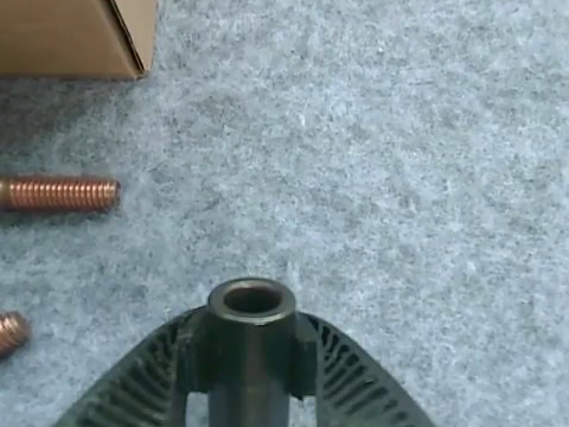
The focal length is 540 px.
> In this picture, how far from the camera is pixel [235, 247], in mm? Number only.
143
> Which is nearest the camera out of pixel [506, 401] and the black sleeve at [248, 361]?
black sleeve at [248, 361]
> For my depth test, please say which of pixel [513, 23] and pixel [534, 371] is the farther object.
pixel [513, 23]
